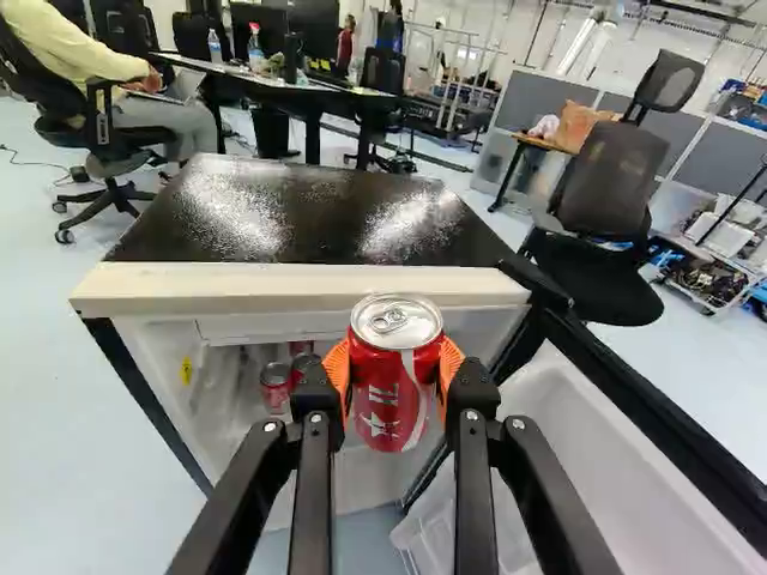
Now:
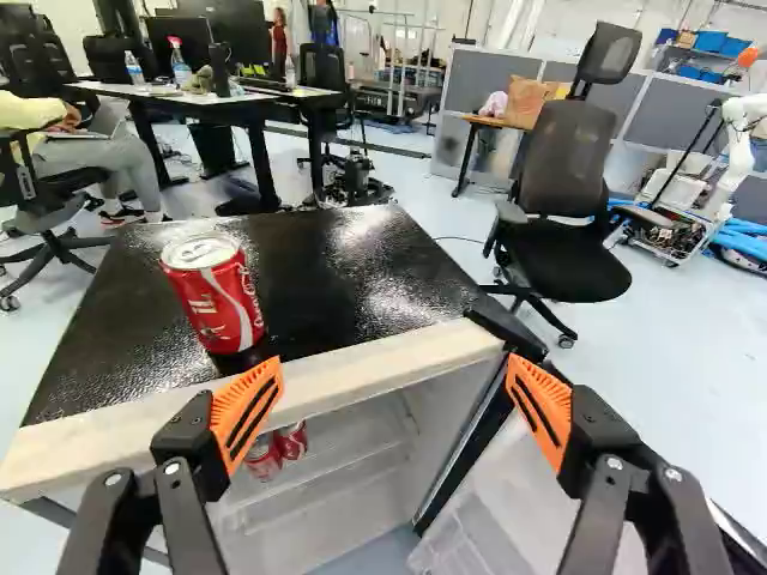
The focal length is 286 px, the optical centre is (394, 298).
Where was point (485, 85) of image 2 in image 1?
[538, 110]
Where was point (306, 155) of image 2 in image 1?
[353, 152]
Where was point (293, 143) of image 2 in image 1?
[342, 141]
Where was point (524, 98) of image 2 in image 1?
[575, 124]
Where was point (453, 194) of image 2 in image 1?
[490, 209]
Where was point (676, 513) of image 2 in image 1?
on the gripper
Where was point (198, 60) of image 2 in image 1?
[272, 48]
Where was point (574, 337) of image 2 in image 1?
hidden
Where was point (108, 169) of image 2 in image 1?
[176, 132]
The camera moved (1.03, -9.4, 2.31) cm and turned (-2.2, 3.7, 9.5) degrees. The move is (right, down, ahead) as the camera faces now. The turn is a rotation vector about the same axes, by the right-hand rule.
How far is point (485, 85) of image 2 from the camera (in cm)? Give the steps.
Same point in image 1: (538, 110)
Lens distortion: small
Without the rotation = (538, 110) rotated by (2.2, -3.7, -9.5) degrees = (486, 79)
Parallax in y = 79 - 85 = -6 px, too small to triangulate
Depth ≈ 277.5 cm
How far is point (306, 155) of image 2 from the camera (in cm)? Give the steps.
Same point in image 1: (353, 152)
Lens distortion: small
Without the rotation = (353, 152) rotated by (2.2, -3.7, -9.5) degrees = (308, 146)
Parallax in y = 146 - 155 = -9 px, too small to triangulate
Depth ≈ 361.2 cm
